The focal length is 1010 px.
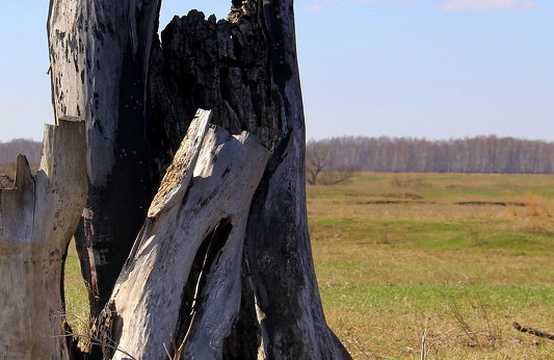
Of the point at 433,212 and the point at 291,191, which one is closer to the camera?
the point at 291,191

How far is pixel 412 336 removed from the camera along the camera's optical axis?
11.1m

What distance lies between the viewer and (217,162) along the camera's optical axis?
6.02m

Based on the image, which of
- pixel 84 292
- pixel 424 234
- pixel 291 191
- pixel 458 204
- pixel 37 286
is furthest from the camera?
pixel 458 204

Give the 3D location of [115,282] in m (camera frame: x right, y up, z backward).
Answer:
(-1.01, -0.64, -6.35)

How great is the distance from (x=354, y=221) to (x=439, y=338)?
55.1 feet

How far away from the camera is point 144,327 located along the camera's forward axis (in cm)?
591

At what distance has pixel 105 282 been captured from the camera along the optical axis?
264 inches

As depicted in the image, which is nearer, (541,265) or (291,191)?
(291,191)

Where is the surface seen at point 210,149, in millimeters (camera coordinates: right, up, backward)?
(-399, 184, -6040)

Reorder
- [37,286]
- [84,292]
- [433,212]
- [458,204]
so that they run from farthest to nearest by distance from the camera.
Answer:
[458,204]
[433,212]
[84,292]
[37,286]

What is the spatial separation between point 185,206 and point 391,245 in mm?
18570

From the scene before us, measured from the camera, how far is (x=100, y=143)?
6.58 m

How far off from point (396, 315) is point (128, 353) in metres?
7.49

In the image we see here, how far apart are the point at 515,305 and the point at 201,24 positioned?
8.98 m

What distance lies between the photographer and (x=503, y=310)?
13837 mm

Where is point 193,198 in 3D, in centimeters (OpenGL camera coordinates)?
(-49, -11, -600)

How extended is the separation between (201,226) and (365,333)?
18.2ft

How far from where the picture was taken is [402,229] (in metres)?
26.6

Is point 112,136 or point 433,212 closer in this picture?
point 112,136

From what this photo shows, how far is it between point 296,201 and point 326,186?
66.0 metres

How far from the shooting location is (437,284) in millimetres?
16717

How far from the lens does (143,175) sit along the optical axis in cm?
680
